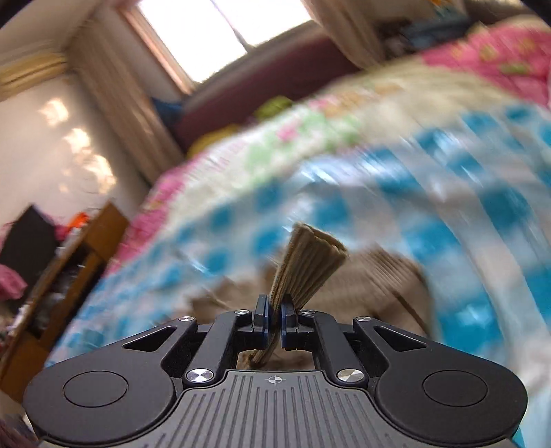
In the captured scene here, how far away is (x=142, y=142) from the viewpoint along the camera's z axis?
2.045 m

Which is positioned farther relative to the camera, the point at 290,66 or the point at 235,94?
the point at 235,94

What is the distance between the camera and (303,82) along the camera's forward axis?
67.33 inches

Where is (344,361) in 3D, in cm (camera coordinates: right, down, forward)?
(1.8, 3.3, 6.2)

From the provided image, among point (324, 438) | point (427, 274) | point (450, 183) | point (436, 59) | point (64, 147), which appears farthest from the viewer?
point (64, 147)

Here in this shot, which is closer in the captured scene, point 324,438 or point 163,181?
point 324,438

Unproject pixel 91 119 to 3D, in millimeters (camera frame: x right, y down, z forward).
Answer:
(-1803, -1158, 1818)

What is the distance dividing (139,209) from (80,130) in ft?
3.337

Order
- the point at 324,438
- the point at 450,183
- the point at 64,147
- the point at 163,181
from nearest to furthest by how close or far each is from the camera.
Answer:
the point at 324,438, the point at 450,183, the point at 163,181, the point at 64,147

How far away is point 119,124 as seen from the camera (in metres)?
1.951

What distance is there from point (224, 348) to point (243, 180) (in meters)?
0.641

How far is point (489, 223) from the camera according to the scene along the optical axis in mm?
215

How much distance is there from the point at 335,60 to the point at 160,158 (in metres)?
1.712

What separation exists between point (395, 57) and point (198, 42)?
1747 millimetres

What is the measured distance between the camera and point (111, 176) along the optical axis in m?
1.986

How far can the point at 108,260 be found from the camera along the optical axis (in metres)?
1.294

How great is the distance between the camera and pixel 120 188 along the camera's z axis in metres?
2.063

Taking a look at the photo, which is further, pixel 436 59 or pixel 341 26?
pixel 341 26

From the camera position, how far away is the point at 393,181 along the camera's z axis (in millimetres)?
332

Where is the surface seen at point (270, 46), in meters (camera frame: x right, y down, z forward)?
(-0.056, -1.603, 1.715)

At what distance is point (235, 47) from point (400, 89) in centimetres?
191.4

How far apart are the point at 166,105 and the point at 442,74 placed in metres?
2.253

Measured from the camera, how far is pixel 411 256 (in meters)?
0.255
